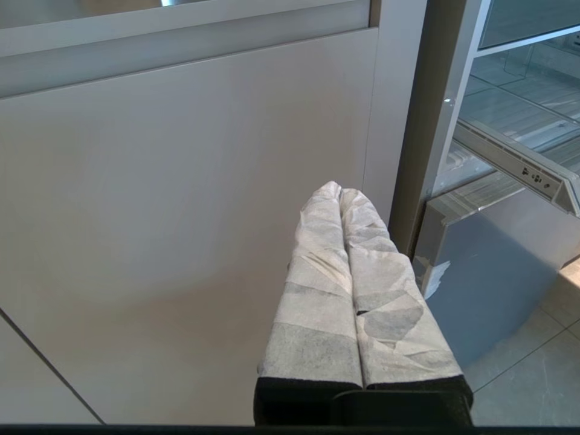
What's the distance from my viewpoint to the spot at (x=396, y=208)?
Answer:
approx. 69 centimetres
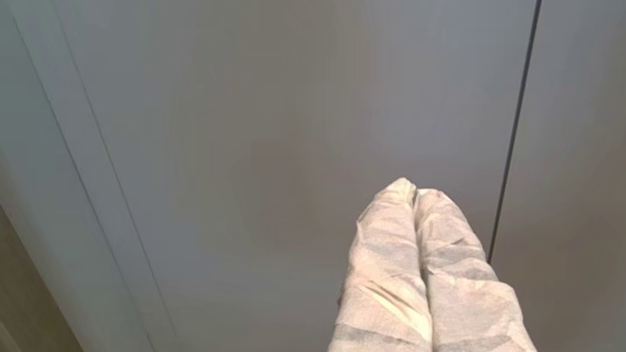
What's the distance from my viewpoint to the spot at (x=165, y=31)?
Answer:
approx. 58 centimetres
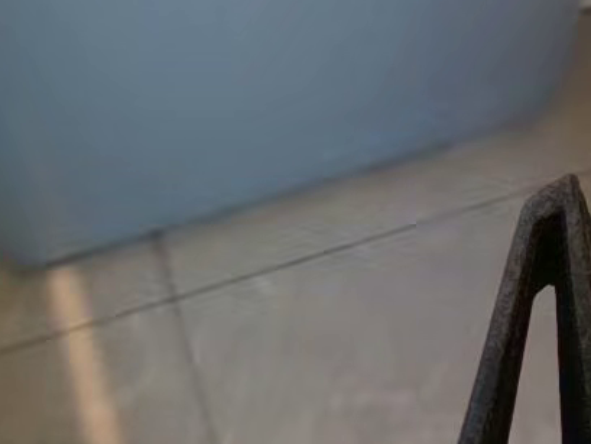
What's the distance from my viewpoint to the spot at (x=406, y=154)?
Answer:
approx. 106 centimetres
